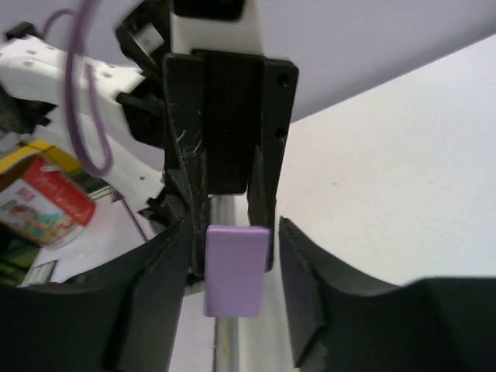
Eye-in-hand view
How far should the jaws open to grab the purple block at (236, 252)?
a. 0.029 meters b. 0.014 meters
a.
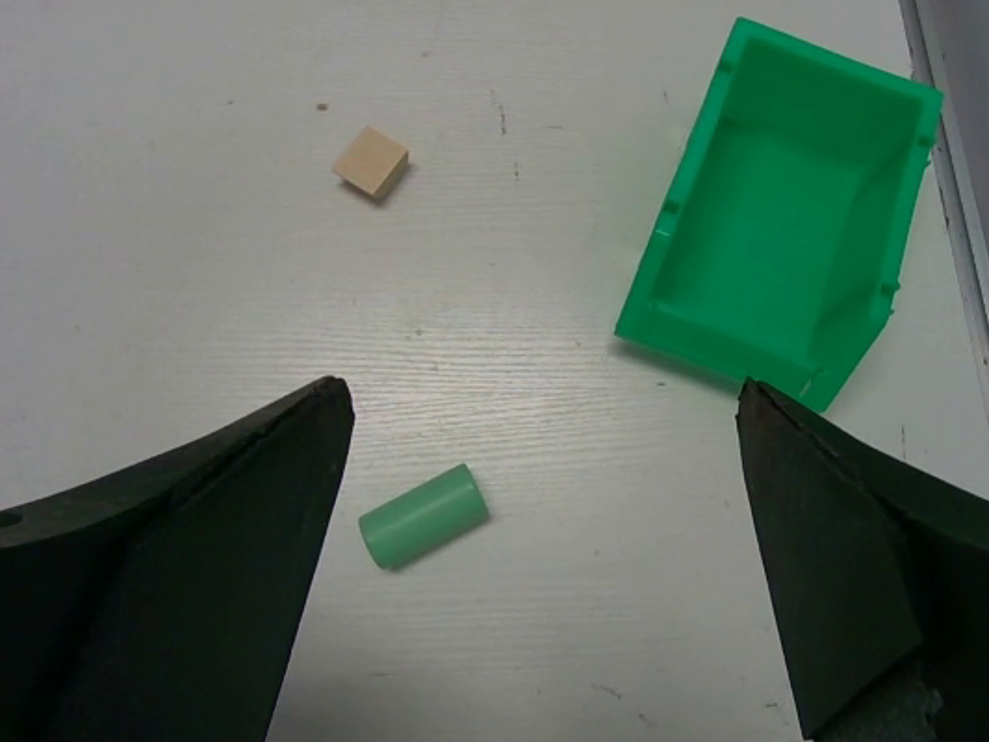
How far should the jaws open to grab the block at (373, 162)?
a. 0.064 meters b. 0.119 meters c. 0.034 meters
c.
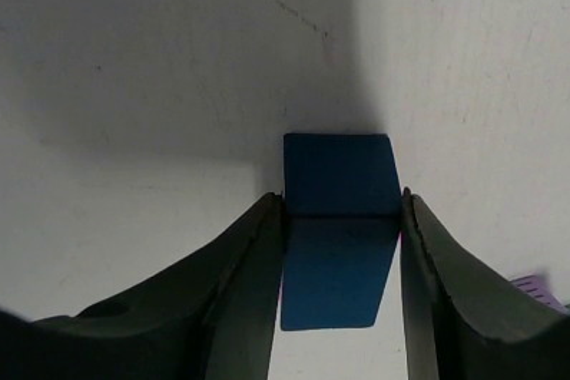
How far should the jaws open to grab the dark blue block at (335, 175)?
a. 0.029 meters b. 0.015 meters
a.
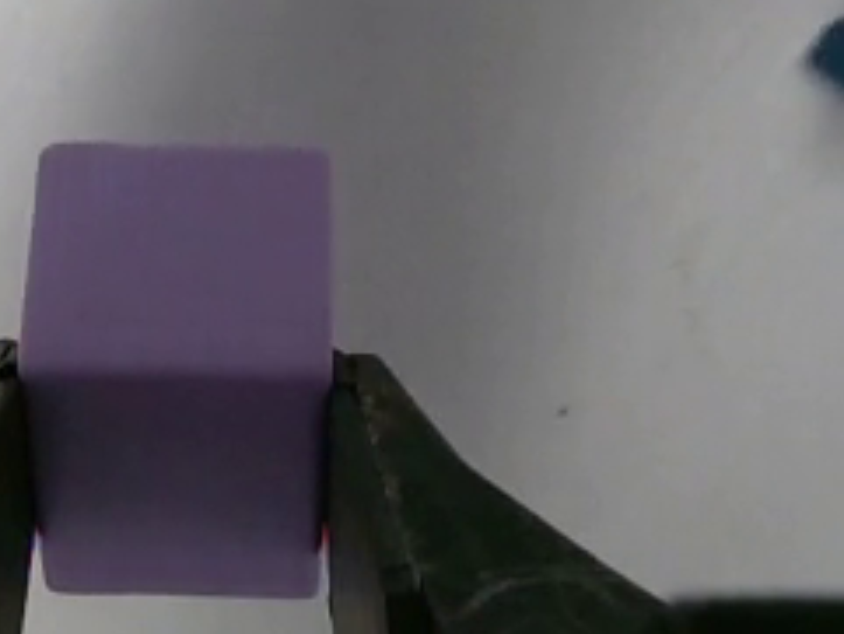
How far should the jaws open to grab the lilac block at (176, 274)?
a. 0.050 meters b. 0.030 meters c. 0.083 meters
b.
